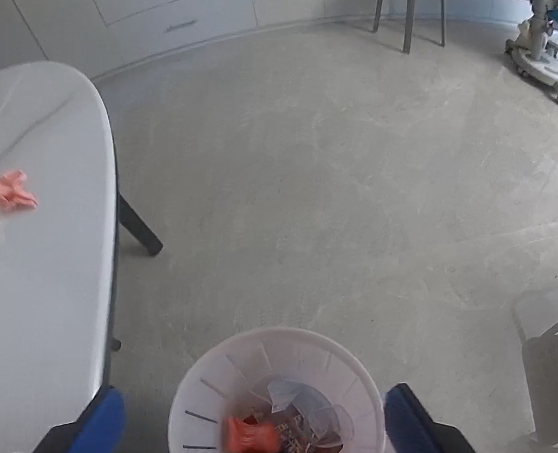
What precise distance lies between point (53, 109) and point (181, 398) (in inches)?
15.82

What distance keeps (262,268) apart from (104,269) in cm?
85.4

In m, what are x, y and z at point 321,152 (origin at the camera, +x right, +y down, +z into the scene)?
(0.156, -0.274, 1.337)

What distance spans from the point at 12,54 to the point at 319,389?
7.570 ft

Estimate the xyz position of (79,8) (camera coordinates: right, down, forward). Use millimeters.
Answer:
(-1018, -1240, 1527)

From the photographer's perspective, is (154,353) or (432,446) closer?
(432,446)

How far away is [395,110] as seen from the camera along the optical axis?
1451 millimetres

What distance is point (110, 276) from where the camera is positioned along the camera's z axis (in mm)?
242

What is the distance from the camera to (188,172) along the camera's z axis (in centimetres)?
135.3

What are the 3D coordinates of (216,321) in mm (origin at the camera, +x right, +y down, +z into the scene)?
(-177, 265, 1006)

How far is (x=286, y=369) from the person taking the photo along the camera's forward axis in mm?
498

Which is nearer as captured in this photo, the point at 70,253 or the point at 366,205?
the point at 70,253

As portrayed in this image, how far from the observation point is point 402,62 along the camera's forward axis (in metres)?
1.667

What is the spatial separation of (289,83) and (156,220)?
87.3cm

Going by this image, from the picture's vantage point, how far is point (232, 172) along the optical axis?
4.342 ft

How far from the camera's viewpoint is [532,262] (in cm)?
100.7

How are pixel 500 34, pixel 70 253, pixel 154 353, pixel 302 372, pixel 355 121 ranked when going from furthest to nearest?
1. pixel 500 34
2. pixel 355 121
3. pixel 154 353
4. pixel 302 372
5. pixel 70 253

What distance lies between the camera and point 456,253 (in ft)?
3.455

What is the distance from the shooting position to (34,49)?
1608 mm

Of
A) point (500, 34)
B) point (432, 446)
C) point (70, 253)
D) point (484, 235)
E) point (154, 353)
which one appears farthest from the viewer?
point (500, 34)

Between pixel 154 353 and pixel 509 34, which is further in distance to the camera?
pixel 509 34

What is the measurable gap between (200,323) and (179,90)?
120.8 centimetres

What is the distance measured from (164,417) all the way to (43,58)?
6.666ft
